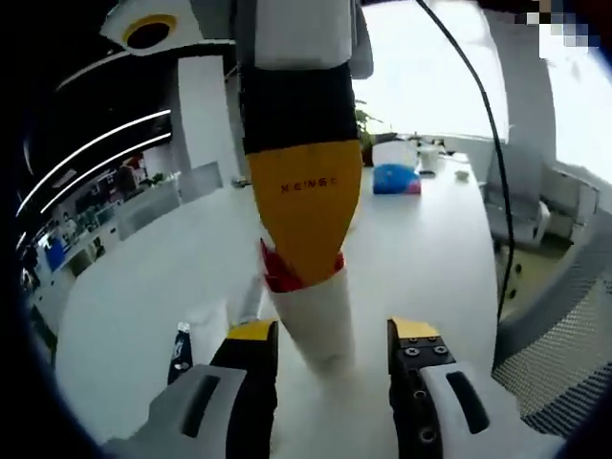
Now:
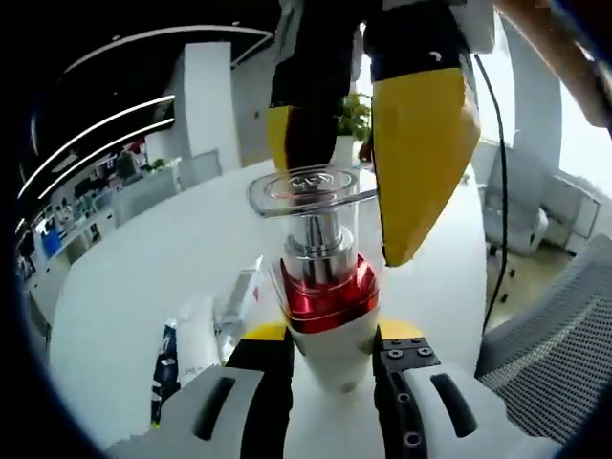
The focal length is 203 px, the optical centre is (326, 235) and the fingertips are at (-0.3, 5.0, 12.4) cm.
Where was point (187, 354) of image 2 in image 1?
[203, 357]
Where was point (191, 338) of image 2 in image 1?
[207, 340]
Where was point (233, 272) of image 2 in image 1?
[244, 276]
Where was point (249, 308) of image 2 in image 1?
[265, 308]
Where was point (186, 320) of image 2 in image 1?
[201, 324]
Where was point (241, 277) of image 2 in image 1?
[254, 279]
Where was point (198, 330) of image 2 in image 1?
[214, 332]
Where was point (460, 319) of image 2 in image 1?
[474, 311]
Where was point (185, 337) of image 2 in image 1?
[201, 340]
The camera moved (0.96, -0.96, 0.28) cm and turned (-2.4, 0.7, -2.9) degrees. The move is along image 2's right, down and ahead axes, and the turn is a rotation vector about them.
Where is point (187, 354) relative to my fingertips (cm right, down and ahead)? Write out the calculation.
Same point in image 1: (203, 357)
Lens distortion: too large to triangulate
Depth ~ 13.3 cm
Right of the camera ~ -13.2 cm
Down from the camera ~ 11.3 cm
From the fingertips = (right, down, depth) - fingertips = (-13.2, 11.3, 13.3) - (-0.3, 5.0, 12.4) = (-12.9, 6.3, 0.9) cm
Between the fingers? no
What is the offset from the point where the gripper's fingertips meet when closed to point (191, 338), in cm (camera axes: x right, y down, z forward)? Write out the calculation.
Same point in image 1: (207, 340)
Lens distortion: too large to triangulate
Depth ~ 15.3 cm
Right of the camera ~ -13.8 cm
Down from the camera ~ 10.5 cm
From the fingertips = (right, down, depth) - fingertips = (-13.8, 10.5, 15.3) - (-0.3, 5.0, 12.4) = (-13.5, 5.5, 2.9) cm
Between the fingers? no
